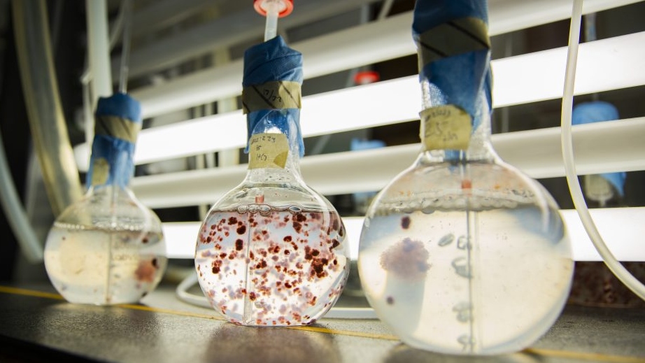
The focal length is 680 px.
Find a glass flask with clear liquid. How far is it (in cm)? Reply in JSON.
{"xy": [272, 212], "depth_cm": 43.6}
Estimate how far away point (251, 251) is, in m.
0.426
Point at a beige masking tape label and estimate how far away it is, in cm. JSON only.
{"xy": [453, 39], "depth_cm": 37.2}
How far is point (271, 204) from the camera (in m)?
0.441
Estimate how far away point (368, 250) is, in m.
0.383
